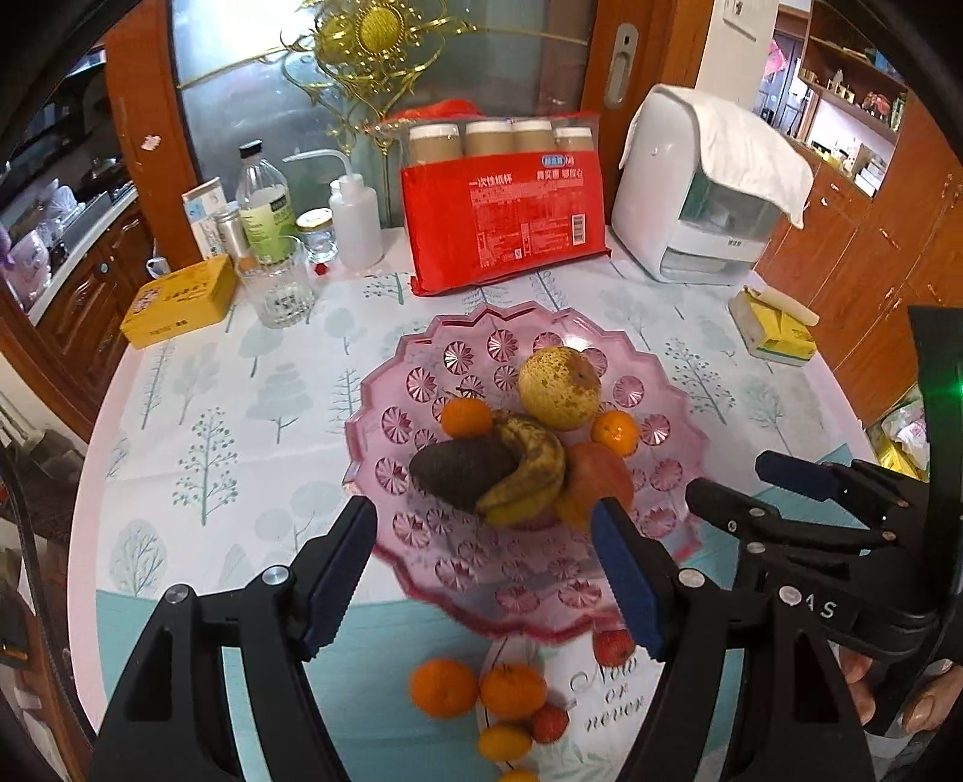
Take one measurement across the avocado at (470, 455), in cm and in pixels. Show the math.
Actual span: about 6.3 cm
Opposite edges: (432, 495), (492, 434)
Span in pixels = sqrt((492 - 432)^2 + (495 - 434)^2) = 86 px
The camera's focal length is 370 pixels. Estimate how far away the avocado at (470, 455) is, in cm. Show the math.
Distance = focal length * actual span / span in pixels = 370 * 6.3 / 86 = 27.1 cm
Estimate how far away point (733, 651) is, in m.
0.22
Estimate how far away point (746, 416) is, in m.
0.37
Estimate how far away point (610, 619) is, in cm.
18.7
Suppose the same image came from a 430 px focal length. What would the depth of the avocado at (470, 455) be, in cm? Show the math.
Distance = focal length * actual span / span in pixels = 430 * 6.3 / 86 = 31.5 cm
